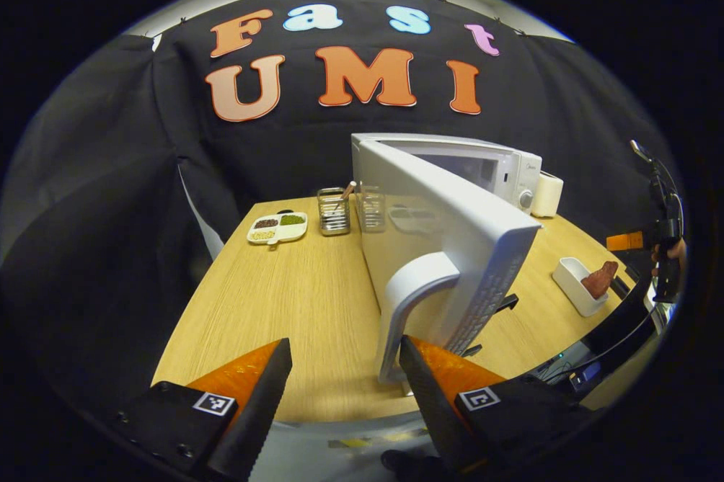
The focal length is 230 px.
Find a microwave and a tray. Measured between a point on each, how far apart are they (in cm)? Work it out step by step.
Microwave: at (492, 166), depth ≈ 40.8 cm
Tray: at (288, 232), depth ≈ 60.0 cm
Difference across the image ≈ 51.1 cm
Depth difference = 60.0 - 40.8 = 19.2 cm
Total distance = sqrt(difference across the image^2 + depth difference^2) = sqrt(51.1^2 + 19.2^2) = 54.6 cm
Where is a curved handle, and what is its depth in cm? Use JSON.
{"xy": [428, 275], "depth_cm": 10.7}
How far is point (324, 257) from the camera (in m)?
0.506
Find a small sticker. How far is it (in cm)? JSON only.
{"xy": [210, 400], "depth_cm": 5.9}
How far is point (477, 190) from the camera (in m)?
0.114
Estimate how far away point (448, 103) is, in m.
0.669
